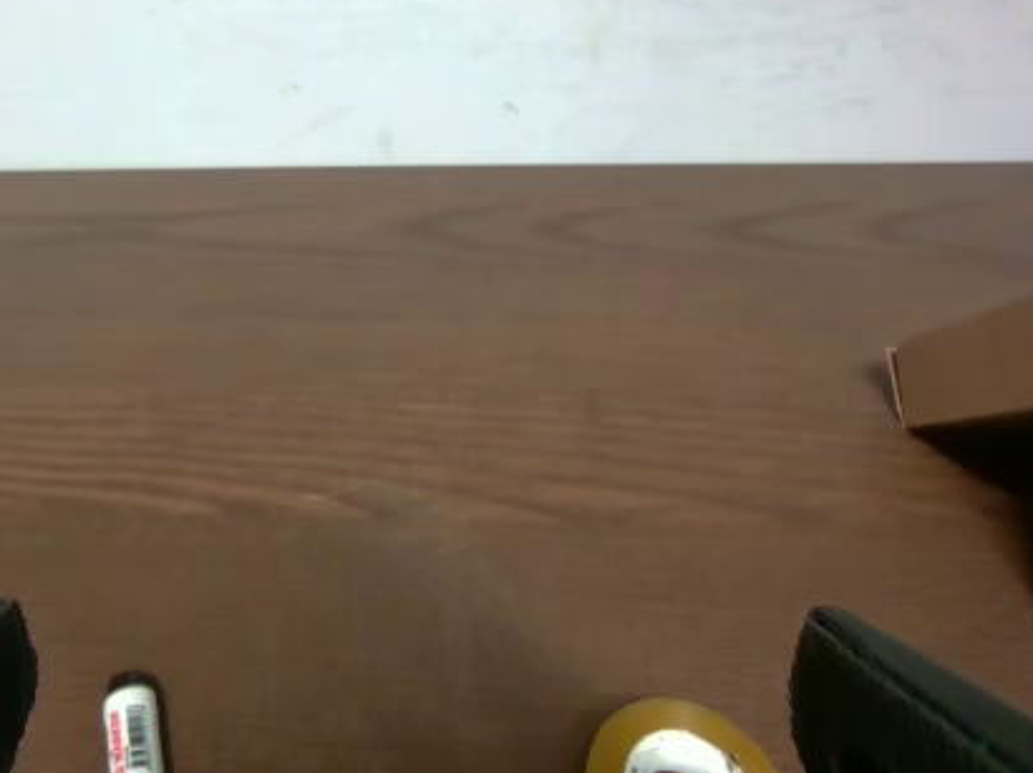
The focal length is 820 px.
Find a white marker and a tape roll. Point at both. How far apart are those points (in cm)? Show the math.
White marker: pixel (132, 708), depth ≈ 25.1 cm
Tape roll: pixel (663, 736), depth ≈ 23.2 cm
Gap in the image plane ≈ 15.8 cm
Depth gap = 25.1 − 23.2 = 1.9 cm
Straight-line distance = √(gap in the image plane² + depth gap²) = √(15.8² + 1.9²) = 15.9 cm
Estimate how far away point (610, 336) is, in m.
0.426
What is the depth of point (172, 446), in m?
0.371
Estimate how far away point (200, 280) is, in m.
0.493
